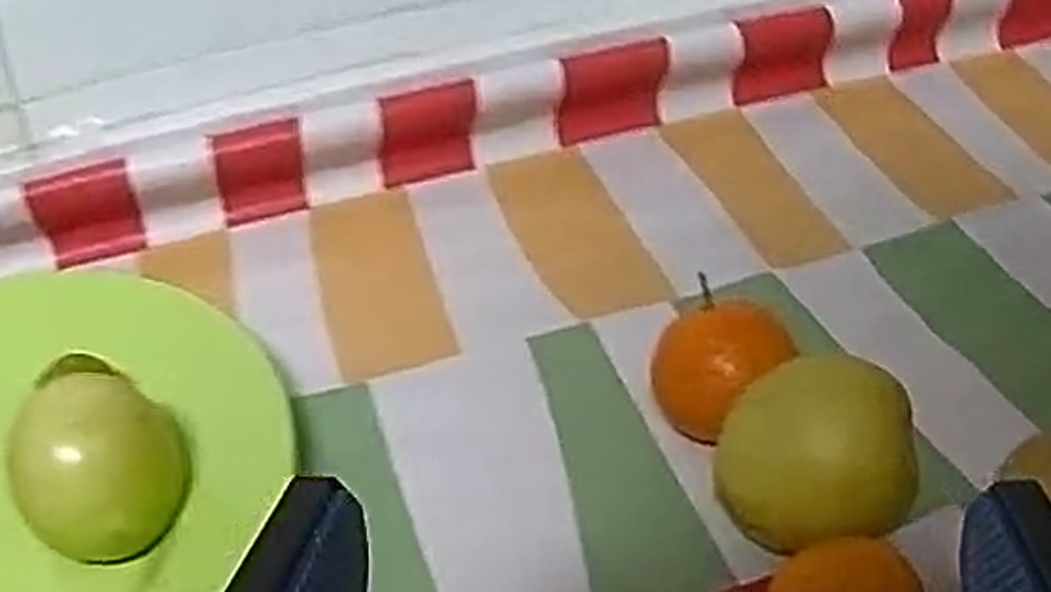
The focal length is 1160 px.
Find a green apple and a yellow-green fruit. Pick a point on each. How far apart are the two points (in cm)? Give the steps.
Green apple: pixel (93, 456), depth ≈ 26.1 cm
Yellow-green fruit: pixel (819, 449), depth ≈ 25.8 cm
Gap in the image plane ≈ 17.8 cm
Depth gap = 26.1 - 25.8 = 0.3 cm
Straight-line distance = √(gap in the image plane² + depth gap²) = √(17.8² + 0.3²) = 17.8 cm
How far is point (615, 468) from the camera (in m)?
0.308
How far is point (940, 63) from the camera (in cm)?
50.5
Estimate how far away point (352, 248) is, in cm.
40.3
